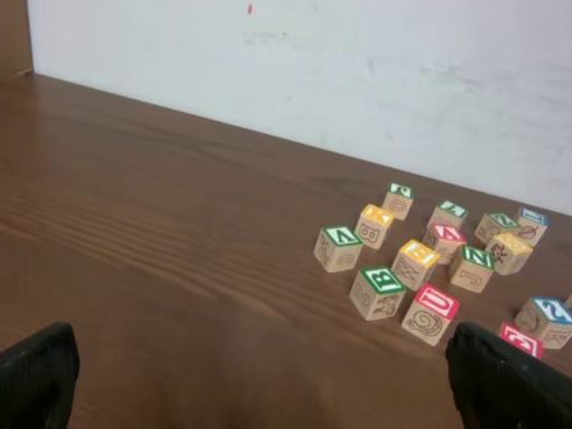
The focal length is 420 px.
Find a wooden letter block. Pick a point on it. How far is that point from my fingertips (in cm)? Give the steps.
Where the fingertips would meet: at (254, 346), depth ≈ 9.5 cm
Wooden letter block: at (429, 315), depth ≈ 31.8 cm
Forward = object depth − fingertip depth = 31.8 − 9.5 = 22.3 cm
Right of the fingertips ≈ 13.3 cm
Down from the fingertips ≈ 5.5 cm
Total distance = √(forward² + right² + down²) = √(22.3² + 13.3² + 5.5²) = 26.5 cm
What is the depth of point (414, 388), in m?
0.290
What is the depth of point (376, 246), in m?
0.423
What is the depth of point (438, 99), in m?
0.552
